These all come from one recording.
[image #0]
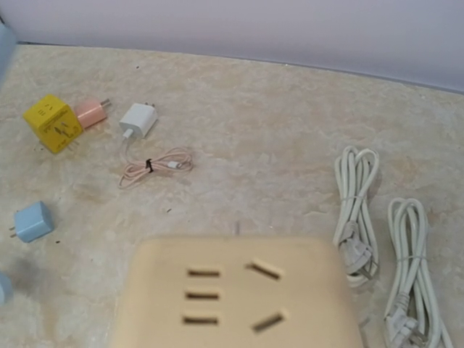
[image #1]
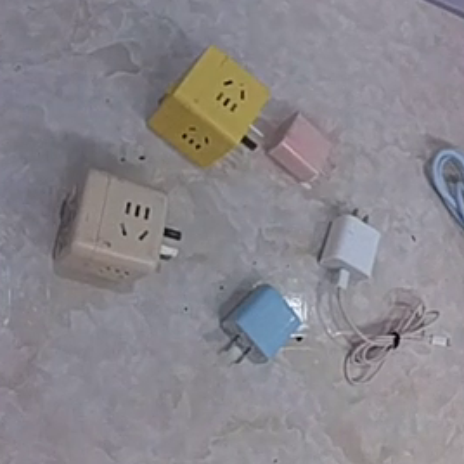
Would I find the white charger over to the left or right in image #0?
left

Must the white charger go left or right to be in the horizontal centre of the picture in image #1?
left

